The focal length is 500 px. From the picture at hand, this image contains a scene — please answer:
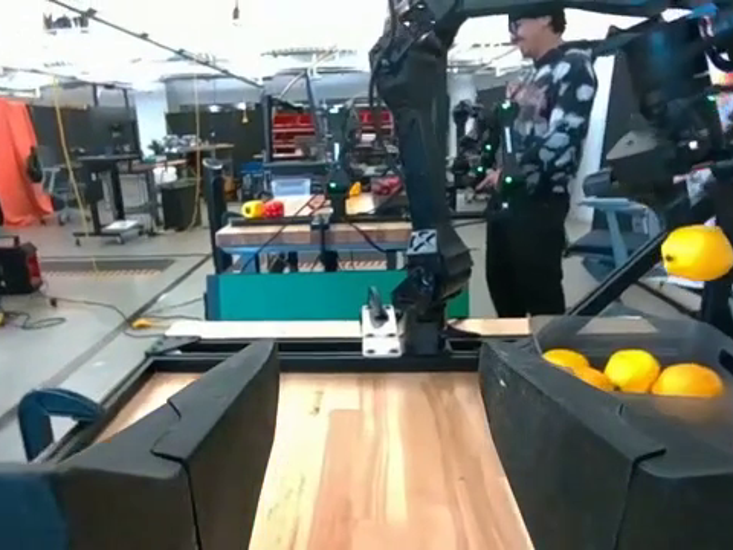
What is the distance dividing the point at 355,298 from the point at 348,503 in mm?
1119

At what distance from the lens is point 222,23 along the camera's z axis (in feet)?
14.557

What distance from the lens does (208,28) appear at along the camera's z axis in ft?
14.625

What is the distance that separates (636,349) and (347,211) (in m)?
1.373

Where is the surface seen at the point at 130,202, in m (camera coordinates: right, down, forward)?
(-2.637, -0.810, 5.381)

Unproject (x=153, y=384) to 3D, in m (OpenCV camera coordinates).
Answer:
(-0.274, 0.140, 0.618)

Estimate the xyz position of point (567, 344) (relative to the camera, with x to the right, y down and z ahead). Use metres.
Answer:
(0.239, 0.083, 0.602)

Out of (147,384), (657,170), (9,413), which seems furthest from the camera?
(9,413)

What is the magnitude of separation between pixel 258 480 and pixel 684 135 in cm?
46.5

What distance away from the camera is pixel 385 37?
0.580m

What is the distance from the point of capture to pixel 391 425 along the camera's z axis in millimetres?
531

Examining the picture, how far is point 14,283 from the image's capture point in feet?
12.834

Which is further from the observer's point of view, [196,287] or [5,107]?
[5,107]

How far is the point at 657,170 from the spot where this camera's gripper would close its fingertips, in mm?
433

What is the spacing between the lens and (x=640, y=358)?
55.3cm

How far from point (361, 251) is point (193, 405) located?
170.4 centimetres

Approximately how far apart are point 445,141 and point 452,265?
151 millimetres

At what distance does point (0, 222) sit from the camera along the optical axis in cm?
460.5

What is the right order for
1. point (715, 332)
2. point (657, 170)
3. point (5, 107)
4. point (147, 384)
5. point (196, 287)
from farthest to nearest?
point (5, 107) → point (196, 287) → point (147, 384) → point (715, 332) → point (657, 170)

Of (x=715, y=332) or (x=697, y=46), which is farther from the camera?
(x=715, y=332)

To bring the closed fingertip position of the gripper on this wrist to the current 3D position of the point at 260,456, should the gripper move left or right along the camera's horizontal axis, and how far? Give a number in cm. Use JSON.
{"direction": "left", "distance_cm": 2.4}

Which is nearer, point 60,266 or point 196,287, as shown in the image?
point 196,287

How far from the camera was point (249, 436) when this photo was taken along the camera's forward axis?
80 millimetres

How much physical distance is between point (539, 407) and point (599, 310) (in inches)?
23.95

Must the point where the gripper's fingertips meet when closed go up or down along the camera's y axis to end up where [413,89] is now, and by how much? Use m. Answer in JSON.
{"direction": "up", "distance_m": 0.235}

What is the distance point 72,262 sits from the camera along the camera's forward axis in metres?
4.829

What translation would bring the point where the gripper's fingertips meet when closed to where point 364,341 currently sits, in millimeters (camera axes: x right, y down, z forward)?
(-8, 73, 581)
